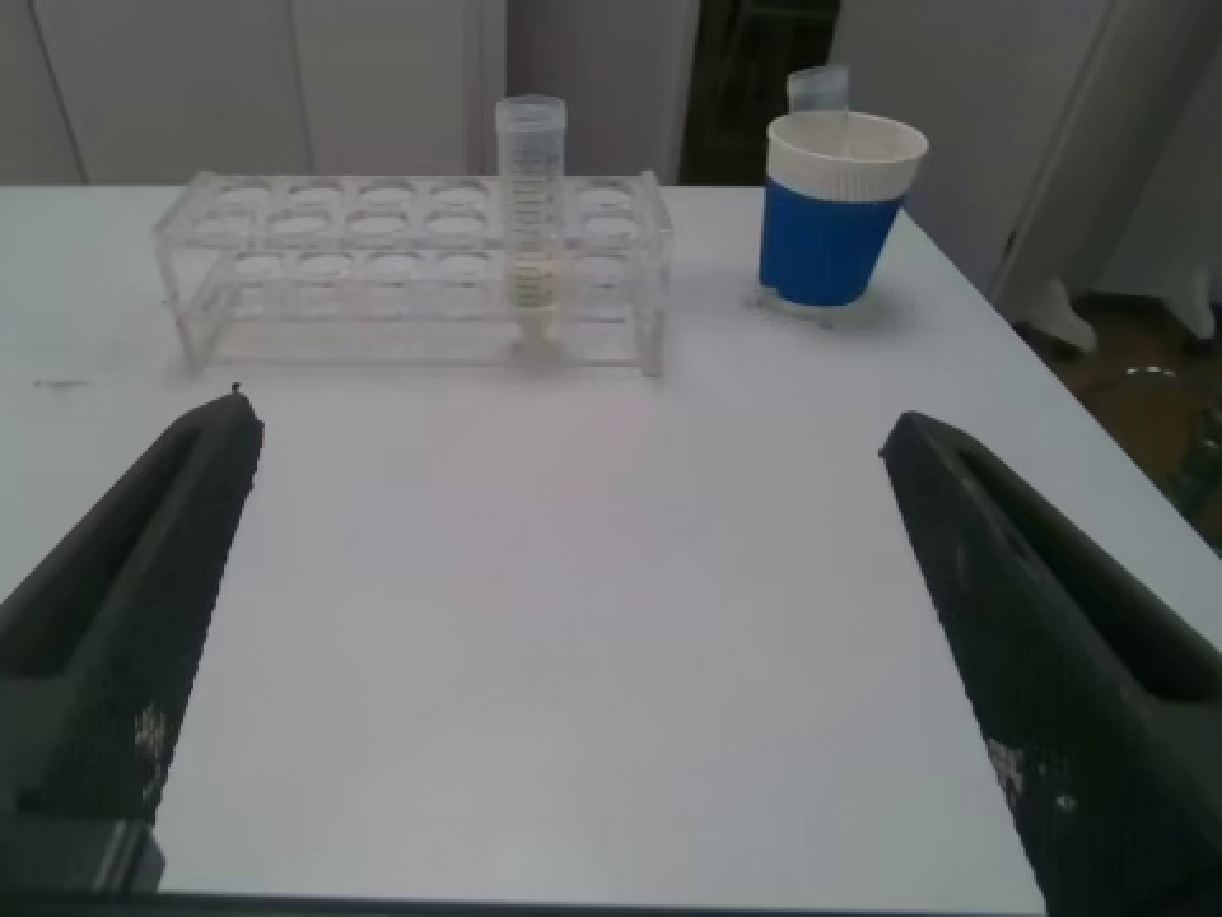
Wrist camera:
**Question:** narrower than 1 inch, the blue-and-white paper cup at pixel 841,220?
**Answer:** no

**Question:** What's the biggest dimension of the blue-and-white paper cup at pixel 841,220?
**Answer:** 4.0 inches

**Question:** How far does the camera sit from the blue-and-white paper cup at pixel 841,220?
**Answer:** 16.3 inches

